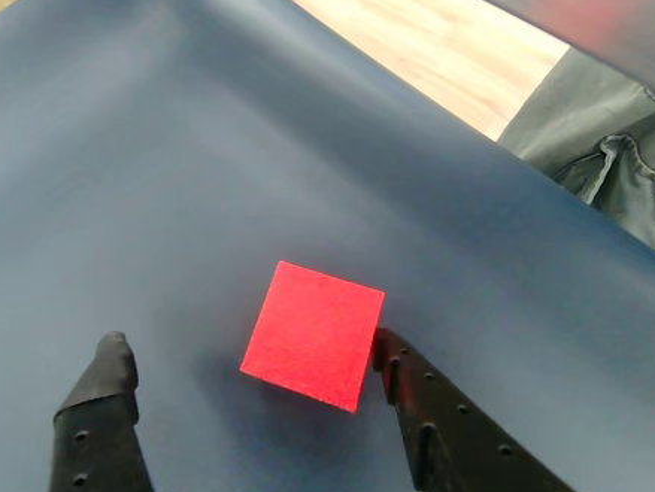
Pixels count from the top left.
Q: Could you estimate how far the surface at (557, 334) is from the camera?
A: 6.2 inches
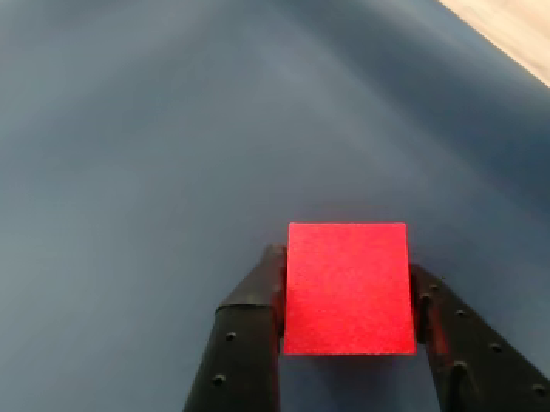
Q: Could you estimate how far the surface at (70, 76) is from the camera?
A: 7.1 inches
